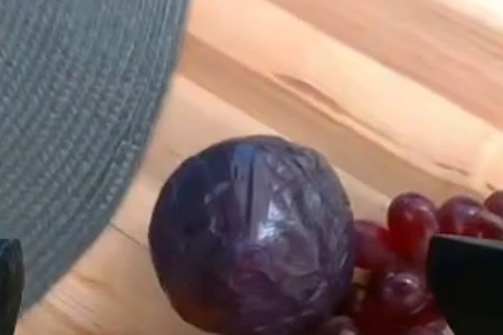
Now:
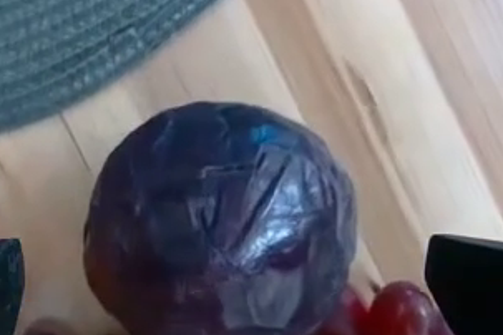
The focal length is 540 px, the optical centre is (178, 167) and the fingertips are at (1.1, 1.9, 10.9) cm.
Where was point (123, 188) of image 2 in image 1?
[164, 238]
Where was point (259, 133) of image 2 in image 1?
[230, 155]
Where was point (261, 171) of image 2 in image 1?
[239, 178]
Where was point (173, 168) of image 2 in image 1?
[185, 207]
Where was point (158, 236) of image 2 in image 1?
[199, 255]
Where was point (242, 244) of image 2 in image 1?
[250, 228]
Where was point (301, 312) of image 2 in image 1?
[323, 253]
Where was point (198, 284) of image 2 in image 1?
[240, 270]
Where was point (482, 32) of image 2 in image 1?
out of view
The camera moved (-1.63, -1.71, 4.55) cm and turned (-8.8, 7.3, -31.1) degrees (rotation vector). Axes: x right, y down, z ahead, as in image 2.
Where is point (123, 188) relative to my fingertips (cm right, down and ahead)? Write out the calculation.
In image 1: (164, 238)
Lens distortion: small
With the camera's turn undone = (164, 238) rotated by (8.8, -7.3, 31.1) degrees = (85, 123)
Shift in y = 123 - 188 = -65 px
Pixels from centre = 123 - 167 = -44 px
Depth = (focal length · move down - pixels from centre · move ahead) / shift = (540 · (-1.71) - (-44) · 4.55) / (-65) = (-923.4 - (-200.2)) / (-65) = -723.2 / (-65) = 11.1 cm
Right of the camera = (x - centre x) · depth / focal length = (123 - 178) · 11.1 / 540 = -1.1 cm
Down from the camera = (y - centre y) · depth / focal length = (188 - 167) · 11.1 / 540 = 0.4 cm
From the fingertips = (right, down, depth) - fingertips = (-1.1, 0.4, 11.1) - (1.1, 1.9, 10.9) = (-2.2, -1.5, 0.2) cm
Between the fingers? maybe
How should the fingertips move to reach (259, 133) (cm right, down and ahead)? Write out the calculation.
In image 1: (230, 155)
Lens distortion: small
With the camera's turn undone = (230, 155) rotated by (8.8, -7.3, 31.1) degrees = (185, 86)
Shift in x = 185 - 259 = -74 px
Pixels from centre = 185 - 178 = 7 px
Depth = (focal length · move right - pixels from centre · move ahead) / shift = (540 · (-1.63) - 7 · 4.55) / (-74) = (-880.2 - 31.85) / (-74) = -912.05 / (-74) = 12.3 cm
Right of the camera = (x - centre x) · depth / focal length = (259 - 178) · 12.3 / 540 = 1.8 cm
Down from the camera = (y - centre y) · depth / focal length = (133 - 167) · 12.3 / 540 = -0.8 cm
From the fingertips = (right, down, depth) - fingertips = (1.8, -0.8, 12.3) - (1.1, 1.9, 10.9) = (0.7, -2.7, 1.4) cm
Between the fingers? no
